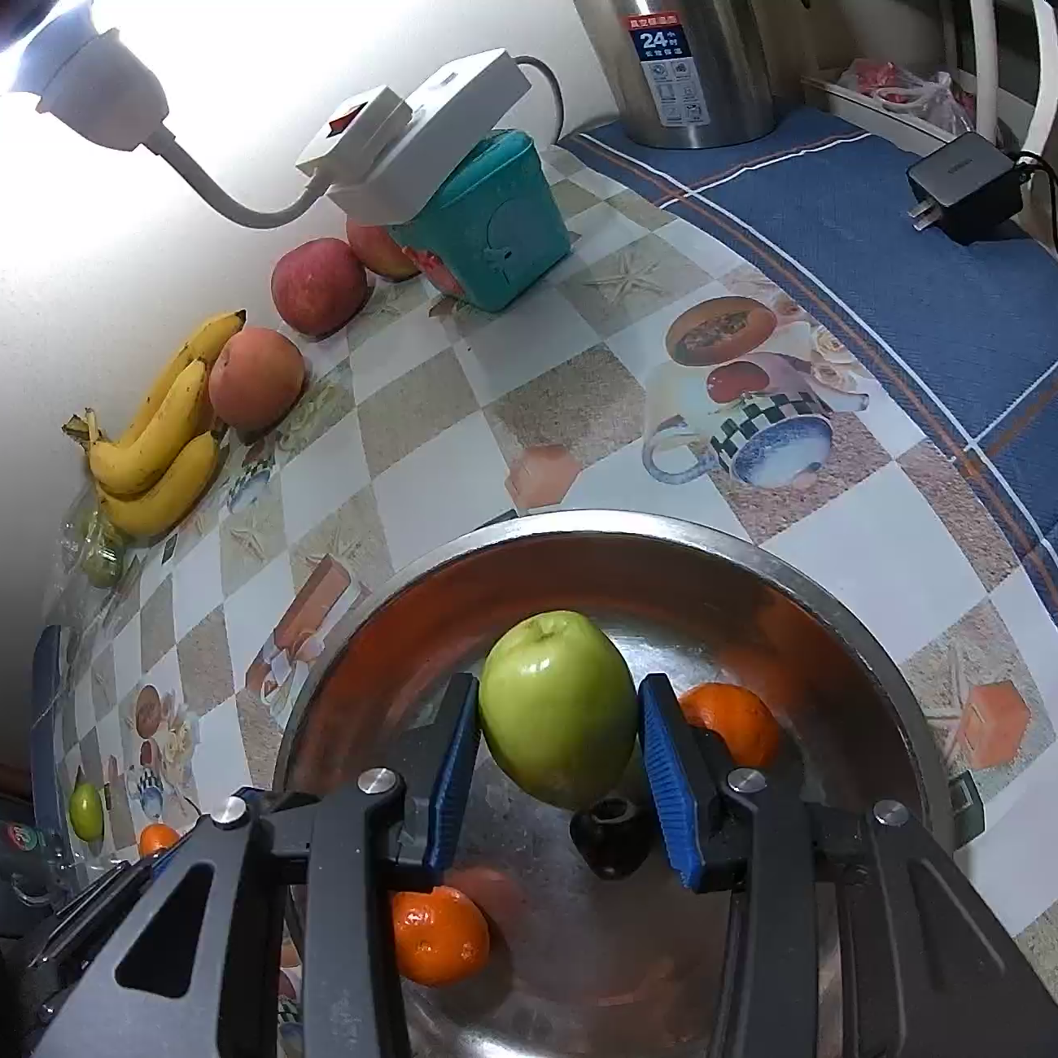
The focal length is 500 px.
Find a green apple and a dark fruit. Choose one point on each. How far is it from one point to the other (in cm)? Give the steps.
Green apple: pixel (557, 704), depth ≈ 10.1 cm
Dark fruit: pixel (609, 834), depth ≈ 12.9 cm
Gap across the image ≈ 5.2 cm
Depth gap = 12.9 - 10.1 = 2.8 cm
Total distance = √(gap across the image² + depth gap²) = √(5.2² + 2.8²) = 5.9 cm
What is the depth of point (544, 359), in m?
0.229
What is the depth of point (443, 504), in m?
0.219
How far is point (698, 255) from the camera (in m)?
0.220
